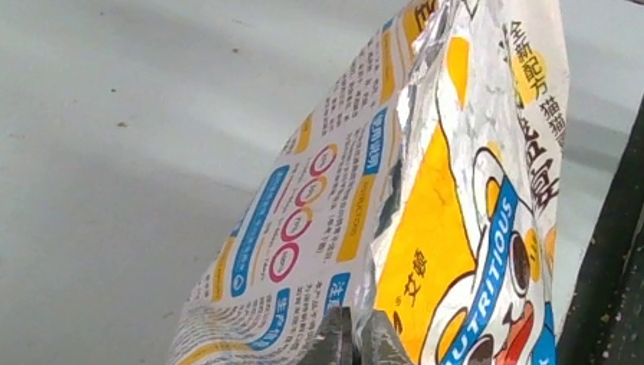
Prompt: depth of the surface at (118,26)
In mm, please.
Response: Approx. 652 millimetres

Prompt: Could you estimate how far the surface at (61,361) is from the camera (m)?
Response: Approx. 0.406 metres

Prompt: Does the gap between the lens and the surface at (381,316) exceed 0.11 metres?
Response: Yes

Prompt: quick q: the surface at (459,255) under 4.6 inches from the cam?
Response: No

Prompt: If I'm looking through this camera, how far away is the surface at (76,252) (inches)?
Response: Approx. 18.3 inches

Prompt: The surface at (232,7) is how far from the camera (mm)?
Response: Approx. 672 millimetres

